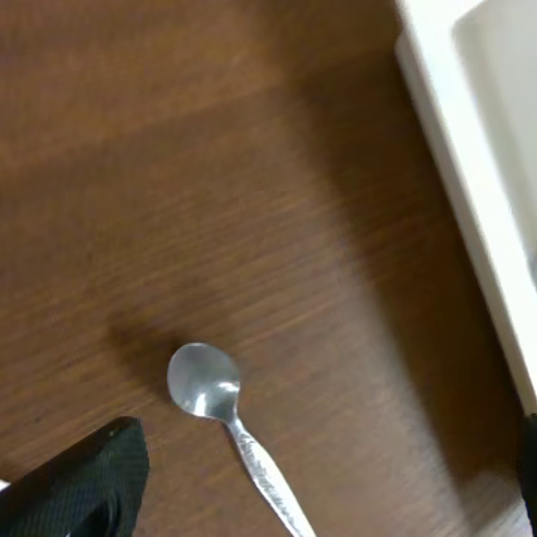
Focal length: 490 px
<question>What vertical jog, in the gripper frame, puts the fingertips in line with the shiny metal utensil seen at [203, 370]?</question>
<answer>Go 5.6 cm down.</answer>
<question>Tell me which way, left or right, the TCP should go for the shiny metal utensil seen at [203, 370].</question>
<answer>I'm going with left.</answer>
